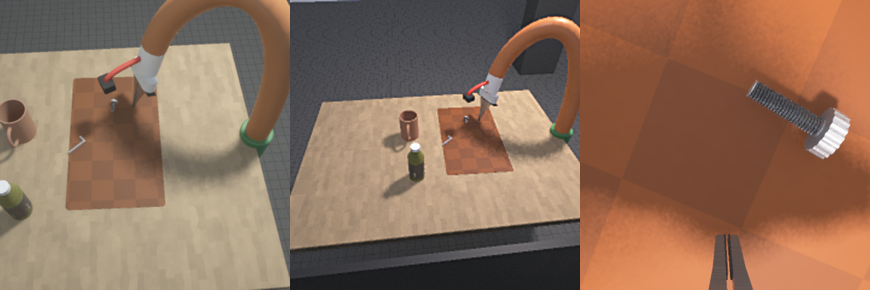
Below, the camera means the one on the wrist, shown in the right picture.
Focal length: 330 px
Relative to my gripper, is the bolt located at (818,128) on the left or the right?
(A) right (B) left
A
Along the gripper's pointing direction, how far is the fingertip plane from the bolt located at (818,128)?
1.0cm
